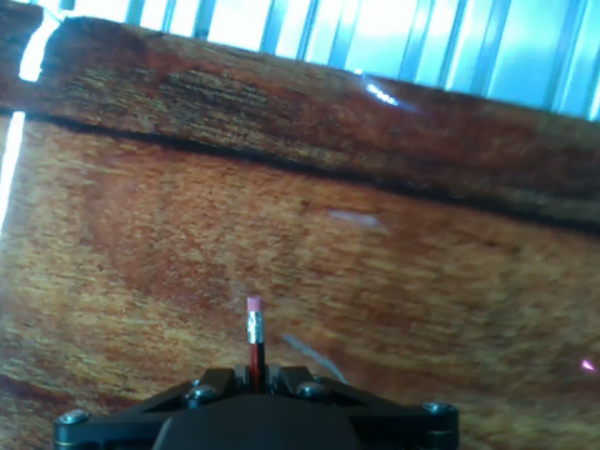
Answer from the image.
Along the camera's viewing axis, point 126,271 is 32.3 centimetres out.
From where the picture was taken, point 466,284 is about 32.0 centimetres away.
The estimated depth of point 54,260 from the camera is 32.4 centimetres.
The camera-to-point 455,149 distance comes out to 31.7 centimetres.
